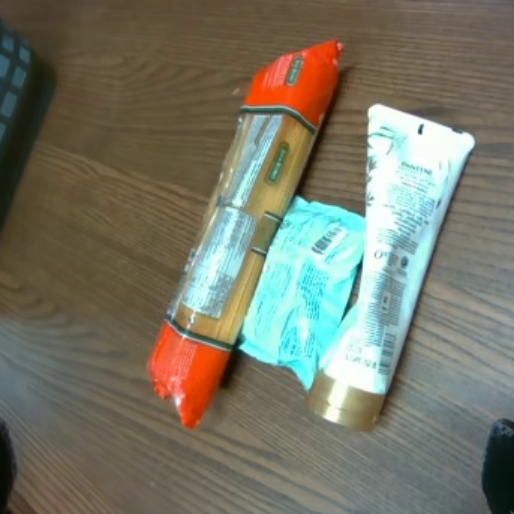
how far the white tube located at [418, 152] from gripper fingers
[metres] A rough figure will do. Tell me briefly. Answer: 0.27 meters, roughly.
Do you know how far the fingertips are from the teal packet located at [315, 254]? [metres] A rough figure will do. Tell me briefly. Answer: approx 0.26 meters
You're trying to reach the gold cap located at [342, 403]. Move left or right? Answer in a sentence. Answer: I'm going with right.
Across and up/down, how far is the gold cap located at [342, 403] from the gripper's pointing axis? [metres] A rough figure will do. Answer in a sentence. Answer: Move 0.06 meters right and 0.13 meters down.
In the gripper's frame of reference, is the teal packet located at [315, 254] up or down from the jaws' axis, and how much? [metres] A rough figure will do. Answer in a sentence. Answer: It's 0.06 meters down.
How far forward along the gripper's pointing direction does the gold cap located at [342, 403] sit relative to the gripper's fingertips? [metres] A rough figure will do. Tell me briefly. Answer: Roughly 0.17 meters ahead of the tips.
